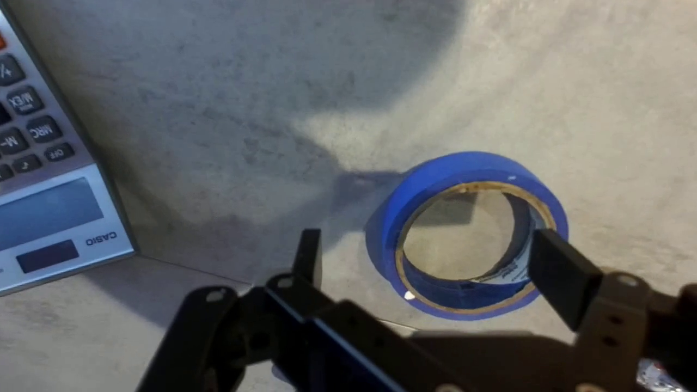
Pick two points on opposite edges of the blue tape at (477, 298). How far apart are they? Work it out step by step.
Real span ≈ 9.1 cm
Edge pixels: (428, 312), (508, 159)
Apparent span = √((508 - 428)² + (312 - 159)²) = 173 px
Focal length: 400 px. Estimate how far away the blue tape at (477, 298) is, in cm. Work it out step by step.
Depth = focal length × real span / apparent span = 400 × 9.1 / 173 = 21.0 cm
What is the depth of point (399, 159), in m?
0.205
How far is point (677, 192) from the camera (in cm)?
21.0
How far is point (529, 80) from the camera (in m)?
0.187
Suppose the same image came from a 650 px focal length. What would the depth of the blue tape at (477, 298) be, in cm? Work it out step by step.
Depth = focal length × real span / apparent span = 650 × 9.1 / 173 = 34.2 cm
